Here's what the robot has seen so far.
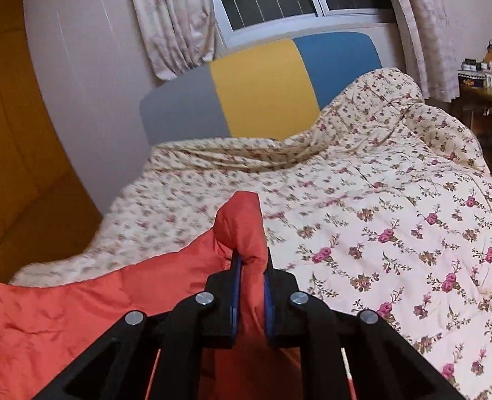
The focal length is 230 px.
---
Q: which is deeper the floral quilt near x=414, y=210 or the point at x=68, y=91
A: The point at x=68, y=91 is further away.
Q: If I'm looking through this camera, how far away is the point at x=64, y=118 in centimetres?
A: Estimated at 120.5 centimeters.
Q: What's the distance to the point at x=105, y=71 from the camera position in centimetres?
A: Approximately 104.6 centimeters.
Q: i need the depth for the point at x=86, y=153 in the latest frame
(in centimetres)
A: Its depth is about 135.6 centimeters.
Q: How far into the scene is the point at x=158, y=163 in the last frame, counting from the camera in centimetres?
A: The camera is 94.8 centimeters from the point at x=158, y=163 in the last frame.
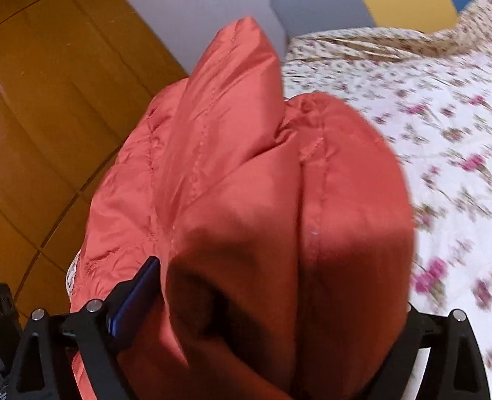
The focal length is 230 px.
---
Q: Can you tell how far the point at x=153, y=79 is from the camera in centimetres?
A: It's roughly 133.2 centimeters from the lens.
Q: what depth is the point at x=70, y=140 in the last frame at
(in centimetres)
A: Approximately 94.1 centimeters.
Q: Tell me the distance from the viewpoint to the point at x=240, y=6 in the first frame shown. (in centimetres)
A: The depth is 102.1 centimeters.
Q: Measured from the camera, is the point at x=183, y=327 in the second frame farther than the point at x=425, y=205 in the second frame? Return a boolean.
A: False
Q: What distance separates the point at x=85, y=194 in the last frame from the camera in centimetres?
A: Somewhere near 101.4 centimeters.
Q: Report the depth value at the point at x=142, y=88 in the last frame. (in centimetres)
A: It's about 127.3 centimeters away.
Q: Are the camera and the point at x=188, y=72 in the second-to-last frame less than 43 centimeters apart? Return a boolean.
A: False
